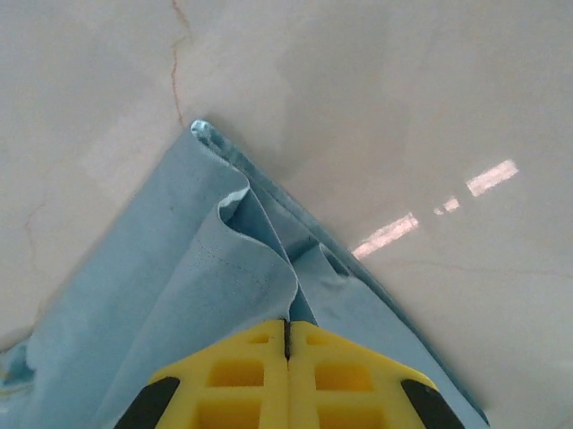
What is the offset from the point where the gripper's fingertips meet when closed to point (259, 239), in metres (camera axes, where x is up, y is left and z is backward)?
(0.024, 0.011, -0.044)

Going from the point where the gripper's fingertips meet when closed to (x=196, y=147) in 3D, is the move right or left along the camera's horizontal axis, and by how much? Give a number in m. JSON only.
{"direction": "left", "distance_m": 0.038}

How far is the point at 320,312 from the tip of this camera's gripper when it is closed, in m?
0.068

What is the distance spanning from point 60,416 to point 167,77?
22.6cm

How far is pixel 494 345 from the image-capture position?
6.73 inches

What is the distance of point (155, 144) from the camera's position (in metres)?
0.153

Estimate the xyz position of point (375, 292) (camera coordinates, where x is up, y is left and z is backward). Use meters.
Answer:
(-0.037, -0.043, -0.165)

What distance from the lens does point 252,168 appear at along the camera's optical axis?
5.83 inches

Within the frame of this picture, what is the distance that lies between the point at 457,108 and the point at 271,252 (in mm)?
86

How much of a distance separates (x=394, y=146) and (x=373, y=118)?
0.045 feet

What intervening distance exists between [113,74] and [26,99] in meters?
0.045

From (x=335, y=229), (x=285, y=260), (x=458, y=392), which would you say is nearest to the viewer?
(x=285, y=260)

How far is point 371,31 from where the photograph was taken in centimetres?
12.2

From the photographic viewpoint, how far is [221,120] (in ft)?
0.471

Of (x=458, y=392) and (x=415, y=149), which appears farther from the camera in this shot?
(x=458, y=392)

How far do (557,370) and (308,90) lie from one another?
0.591 feet

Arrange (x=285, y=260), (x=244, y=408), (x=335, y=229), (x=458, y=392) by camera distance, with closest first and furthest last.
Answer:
(x=244, y=408) → (x=285, y=260) → (x=335, y=229) → (x=458, y=392)

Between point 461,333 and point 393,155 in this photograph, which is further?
point 461,333

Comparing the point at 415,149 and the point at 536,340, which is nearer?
the point at 415,149

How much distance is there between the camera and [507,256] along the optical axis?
5.90 inches

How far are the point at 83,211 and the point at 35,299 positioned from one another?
78 millimetres

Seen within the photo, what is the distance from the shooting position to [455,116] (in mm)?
129

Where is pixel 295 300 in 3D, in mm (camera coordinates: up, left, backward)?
(-29, -3, -118)

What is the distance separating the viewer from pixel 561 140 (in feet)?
0.418

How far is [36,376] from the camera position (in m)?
0.223

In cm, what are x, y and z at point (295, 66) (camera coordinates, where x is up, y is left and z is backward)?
(5.5, -0.4, -13.1)

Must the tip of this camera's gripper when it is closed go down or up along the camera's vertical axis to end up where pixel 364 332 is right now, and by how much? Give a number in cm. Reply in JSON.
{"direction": "down", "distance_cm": 2.2}
